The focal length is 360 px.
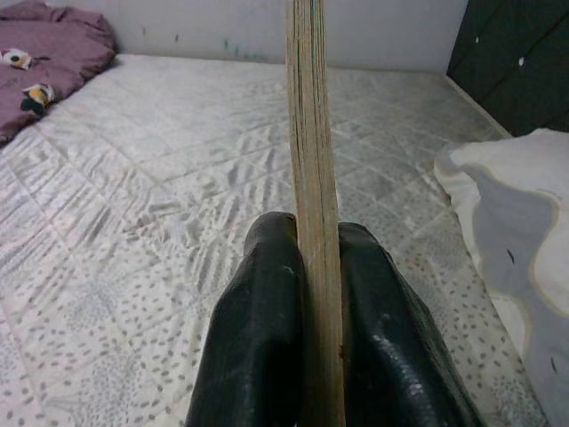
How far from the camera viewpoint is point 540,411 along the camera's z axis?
0.396 meters

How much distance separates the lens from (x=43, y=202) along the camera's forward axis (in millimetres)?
629

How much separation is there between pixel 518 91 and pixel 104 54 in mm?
1237

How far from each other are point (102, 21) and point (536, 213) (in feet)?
4.685

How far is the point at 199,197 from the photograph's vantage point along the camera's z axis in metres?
0.662

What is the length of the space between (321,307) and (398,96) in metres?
1.189

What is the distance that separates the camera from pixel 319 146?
0.270ft

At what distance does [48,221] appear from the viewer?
591 mm

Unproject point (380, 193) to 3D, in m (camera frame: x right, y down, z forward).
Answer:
(0.185, -0.038, 0.709)

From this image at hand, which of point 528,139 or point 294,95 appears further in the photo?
point 528,139

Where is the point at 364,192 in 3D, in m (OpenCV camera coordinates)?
(0.153, -0.040, 0.709)

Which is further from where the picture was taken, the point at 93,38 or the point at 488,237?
the point at 93,38

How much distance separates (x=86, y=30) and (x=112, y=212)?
3.064 ft

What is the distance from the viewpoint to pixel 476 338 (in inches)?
18.34

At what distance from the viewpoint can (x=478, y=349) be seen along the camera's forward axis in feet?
1.485

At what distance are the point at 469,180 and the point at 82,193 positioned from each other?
68.4 cm

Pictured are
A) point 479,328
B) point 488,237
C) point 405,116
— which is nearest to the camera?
point 479,328

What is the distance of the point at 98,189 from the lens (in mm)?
668

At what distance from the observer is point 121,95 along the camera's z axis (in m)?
1.025

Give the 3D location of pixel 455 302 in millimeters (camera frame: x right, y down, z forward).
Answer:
(239, 128, 510)

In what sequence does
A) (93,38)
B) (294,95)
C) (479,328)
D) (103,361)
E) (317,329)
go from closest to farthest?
(317,329) → (294,95) → (103,361) → (479,328) → (93,38)
